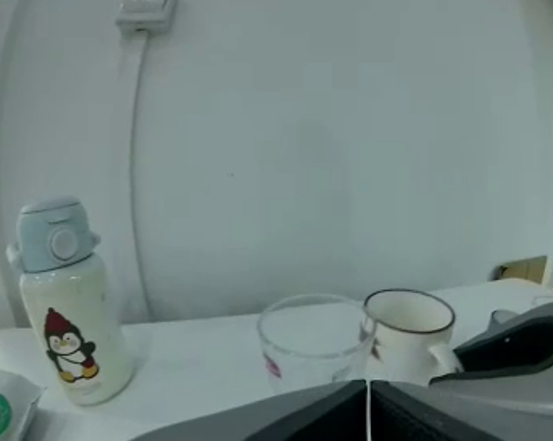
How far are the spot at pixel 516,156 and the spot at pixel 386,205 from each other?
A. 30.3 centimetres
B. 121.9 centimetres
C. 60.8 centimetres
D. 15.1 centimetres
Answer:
C.
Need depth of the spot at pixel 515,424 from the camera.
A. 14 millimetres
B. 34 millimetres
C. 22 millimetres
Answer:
B.
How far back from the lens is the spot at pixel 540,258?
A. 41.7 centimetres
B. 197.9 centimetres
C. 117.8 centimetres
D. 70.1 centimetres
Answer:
D.
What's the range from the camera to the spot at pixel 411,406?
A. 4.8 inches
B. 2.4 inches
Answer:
B.
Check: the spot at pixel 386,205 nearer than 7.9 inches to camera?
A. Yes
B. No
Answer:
B.
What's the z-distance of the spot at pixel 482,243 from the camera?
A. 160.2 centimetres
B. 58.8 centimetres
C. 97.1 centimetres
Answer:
B.
